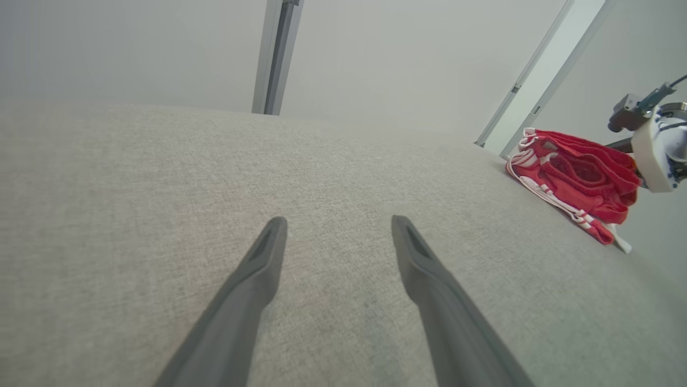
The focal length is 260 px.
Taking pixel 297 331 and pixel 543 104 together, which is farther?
pixel 543 104

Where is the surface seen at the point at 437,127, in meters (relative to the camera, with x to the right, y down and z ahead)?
(0.349, -0.293, 0.970)

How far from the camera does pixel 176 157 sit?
0.167 metres

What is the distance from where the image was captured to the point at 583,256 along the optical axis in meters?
0.247

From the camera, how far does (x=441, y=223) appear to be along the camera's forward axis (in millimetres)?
200

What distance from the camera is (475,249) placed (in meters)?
0.188

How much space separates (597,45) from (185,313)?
142.9 centimetres

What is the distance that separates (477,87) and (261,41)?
2.612 feet

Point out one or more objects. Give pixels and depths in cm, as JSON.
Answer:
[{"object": "grey post", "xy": [276, 54], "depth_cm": 53.6}, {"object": "garment", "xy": [577, 180], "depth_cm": 34.0}]

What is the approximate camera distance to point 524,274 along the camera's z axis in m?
0.184

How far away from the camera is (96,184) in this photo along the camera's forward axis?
12.9cm

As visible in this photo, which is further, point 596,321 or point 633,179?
point 633,179

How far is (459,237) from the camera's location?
19.3 cm

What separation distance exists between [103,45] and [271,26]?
273 millimetres

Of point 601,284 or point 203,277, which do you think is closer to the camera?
point 203,277

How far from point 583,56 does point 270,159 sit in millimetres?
1331

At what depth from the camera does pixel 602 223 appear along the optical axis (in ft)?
1.058

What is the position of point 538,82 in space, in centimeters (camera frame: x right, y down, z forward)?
(80.1, -50.7, 104.6)
